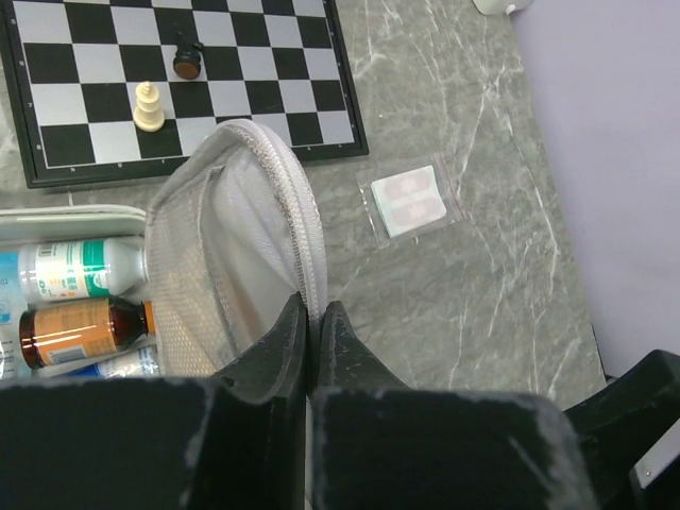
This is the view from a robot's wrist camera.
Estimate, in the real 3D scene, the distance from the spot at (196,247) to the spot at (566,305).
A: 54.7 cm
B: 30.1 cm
A
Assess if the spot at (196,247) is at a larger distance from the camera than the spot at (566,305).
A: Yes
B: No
B
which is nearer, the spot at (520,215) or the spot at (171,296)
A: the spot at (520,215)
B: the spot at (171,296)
B
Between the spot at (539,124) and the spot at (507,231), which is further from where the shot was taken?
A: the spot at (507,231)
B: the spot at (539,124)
B
